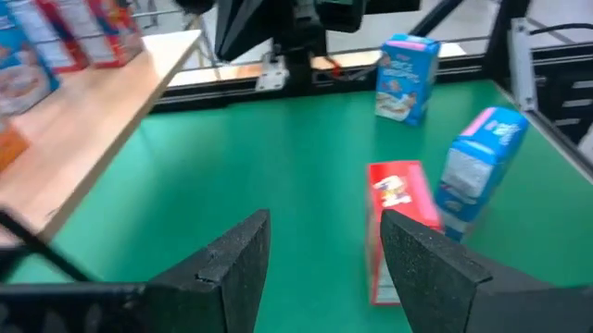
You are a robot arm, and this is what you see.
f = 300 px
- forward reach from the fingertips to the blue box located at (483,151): 137 mm
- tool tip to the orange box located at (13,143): 316 mm
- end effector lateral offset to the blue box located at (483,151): right by 139 mm
